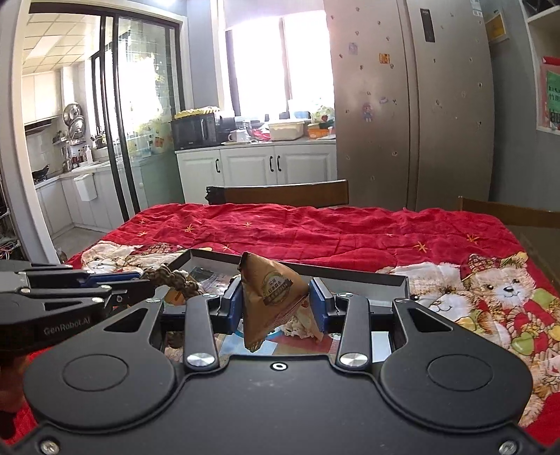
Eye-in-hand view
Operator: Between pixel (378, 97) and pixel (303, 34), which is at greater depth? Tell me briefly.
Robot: Pixel (303, 34) is further.
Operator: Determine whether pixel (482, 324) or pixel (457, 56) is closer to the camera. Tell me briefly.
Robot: Should be pixel (482, 324).
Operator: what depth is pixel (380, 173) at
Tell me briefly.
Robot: Approximately 128.6 centimetres.
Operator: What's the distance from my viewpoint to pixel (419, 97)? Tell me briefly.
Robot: Close to 106.7 centimetres.
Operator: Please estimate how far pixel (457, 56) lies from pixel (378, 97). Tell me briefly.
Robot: It's about 53.1 centimetres.
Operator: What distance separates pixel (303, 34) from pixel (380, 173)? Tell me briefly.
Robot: The distance is about 144.0 centimetres.
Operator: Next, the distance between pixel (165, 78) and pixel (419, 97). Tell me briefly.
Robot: Roughly 208.1 centimetres in a straight line.
